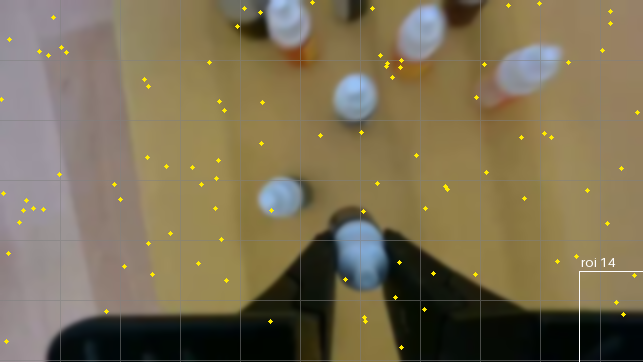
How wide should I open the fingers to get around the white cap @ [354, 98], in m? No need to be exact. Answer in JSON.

{"result_m": 0.02}

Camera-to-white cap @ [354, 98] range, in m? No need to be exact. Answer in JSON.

{"result_m": 0.13}

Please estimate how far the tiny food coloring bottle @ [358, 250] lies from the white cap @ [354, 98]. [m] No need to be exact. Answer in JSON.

{"result_m": 0.07}

